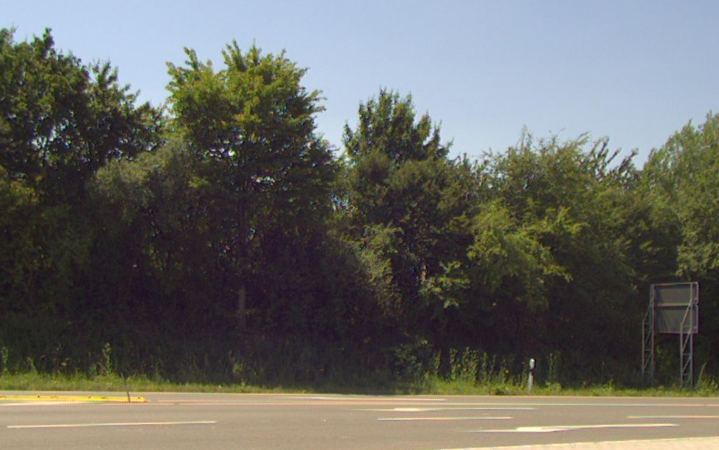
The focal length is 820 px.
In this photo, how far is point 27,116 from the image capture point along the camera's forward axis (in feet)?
86.0

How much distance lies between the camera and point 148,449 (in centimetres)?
864

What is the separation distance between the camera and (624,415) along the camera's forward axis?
14.6m

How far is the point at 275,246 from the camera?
2982 cm

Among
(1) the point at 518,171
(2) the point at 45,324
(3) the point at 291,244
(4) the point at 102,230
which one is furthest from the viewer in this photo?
(1) the point at 518,171

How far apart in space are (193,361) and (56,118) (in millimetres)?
10105

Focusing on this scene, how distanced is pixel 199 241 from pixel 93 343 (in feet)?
27.9

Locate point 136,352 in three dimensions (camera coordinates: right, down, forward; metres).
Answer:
(-6.94, 3.79, 24.78)

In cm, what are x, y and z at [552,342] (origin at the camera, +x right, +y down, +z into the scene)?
(784, 466, 3404)

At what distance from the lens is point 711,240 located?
35.6 meters

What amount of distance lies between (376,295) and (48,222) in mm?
11736

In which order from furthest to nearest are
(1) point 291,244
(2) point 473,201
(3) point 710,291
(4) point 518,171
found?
(3) point 710,291 > (4) point 518,171 > (2) point 473,201 > (1) point 291,244

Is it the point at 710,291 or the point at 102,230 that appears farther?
the point at 710,291

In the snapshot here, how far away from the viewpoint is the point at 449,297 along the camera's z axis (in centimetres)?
3187

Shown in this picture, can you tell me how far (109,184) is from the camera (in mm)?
25050

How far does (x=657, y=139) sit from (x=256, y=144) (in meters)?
24.6

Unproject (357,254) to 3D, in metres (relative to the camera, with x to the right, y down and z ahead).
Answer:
(-0.13, 1.05, 29.86)

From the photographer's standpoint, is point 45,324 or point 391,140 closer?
point 45,324

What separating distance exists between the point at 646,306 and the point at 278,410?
24077 mm

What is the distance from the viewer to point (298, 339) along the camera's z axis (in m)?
28.0

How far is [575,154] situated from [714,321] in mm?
11424

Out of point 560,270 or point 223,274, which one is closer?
point 223,274

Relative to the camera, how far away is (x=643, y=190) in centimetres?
4036
